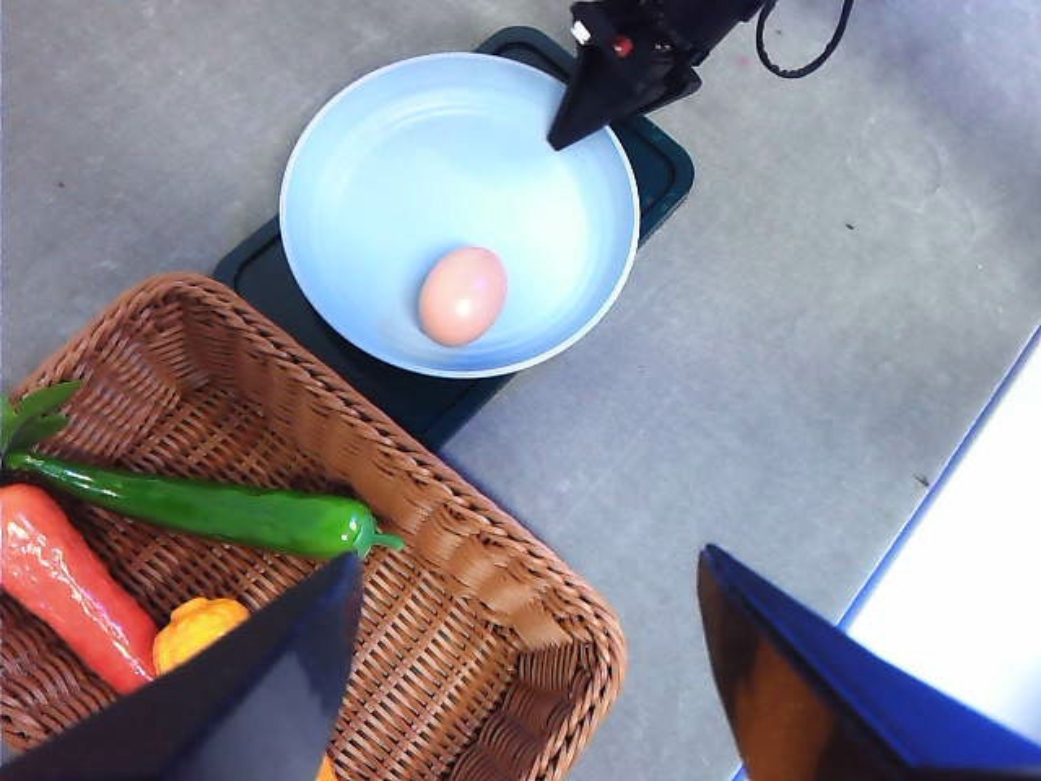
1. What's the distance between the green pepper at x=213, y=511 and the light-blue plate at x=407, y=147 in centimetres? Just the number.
24.4
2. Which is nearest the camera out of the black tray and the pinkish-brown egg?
pinkish-brown egg
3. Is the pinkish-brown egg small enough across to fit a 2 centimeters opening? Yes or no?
No.
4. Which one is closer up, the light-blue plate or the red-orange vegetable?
red-orange vegetable
